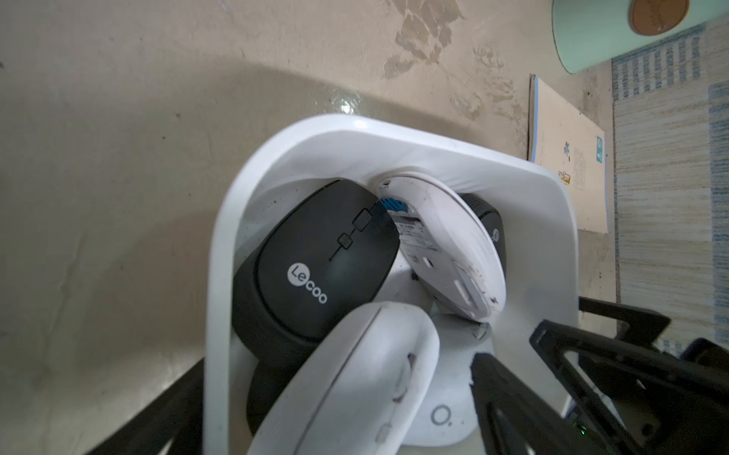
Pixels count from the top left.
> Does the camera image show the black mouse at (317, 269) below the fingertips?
No.
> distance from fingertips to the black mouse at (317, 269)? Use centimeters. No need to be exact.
4 cm.
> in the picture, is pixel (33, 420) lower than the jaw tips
Yes.
